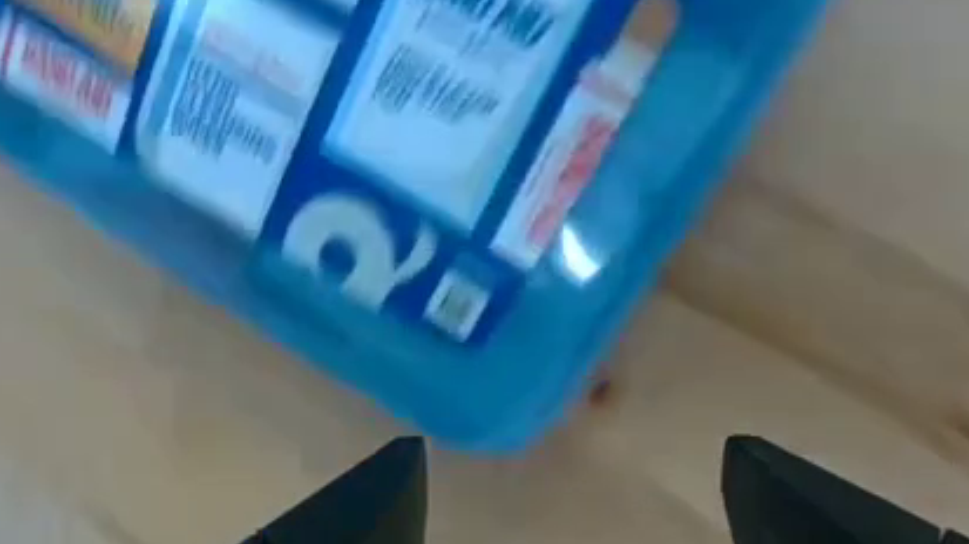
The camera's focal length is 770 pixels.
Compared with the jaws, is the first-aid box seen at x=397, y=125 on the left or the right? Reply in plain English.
Left for the first-aid box seen at x=397, y=125.
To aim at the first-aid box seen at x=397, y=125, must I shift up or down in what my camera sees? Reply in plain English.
I'd say up.
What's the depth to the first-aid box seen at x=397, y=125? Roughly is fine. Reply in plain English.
About 10 cm.
